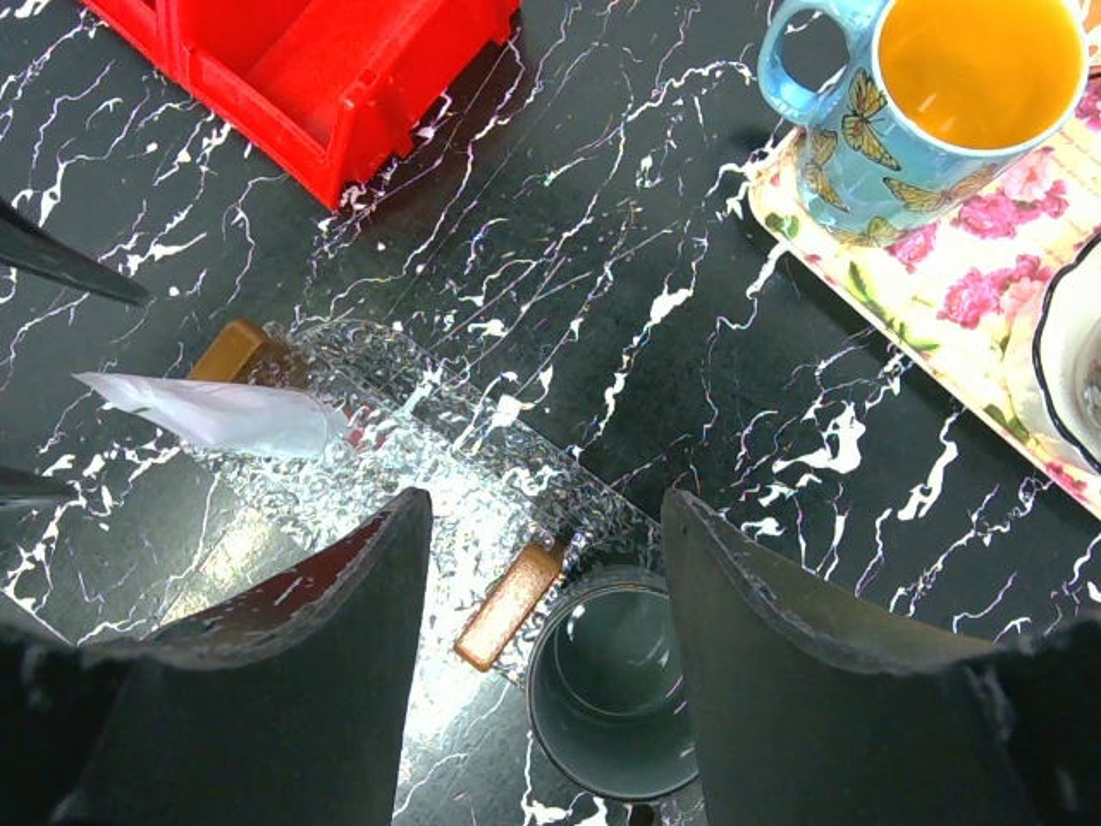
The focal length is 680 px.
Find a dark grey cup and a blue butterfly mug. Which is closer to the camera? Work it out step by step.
Dark grey cup: at (606, 684), depth ≈ 35.7 cm
Blue butterfly mug: at (881, 176), depth ≈ 30.3 cm
Depths: 30.3 < 35.7
Answer: blue butterfly mug
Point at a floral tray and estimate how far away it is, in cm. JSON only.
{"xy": [947, 293], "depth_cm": 37.6}
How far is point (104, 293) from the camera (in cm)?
20.0
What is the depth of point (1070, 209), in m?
0.377
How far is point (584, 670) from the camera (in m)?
0.358
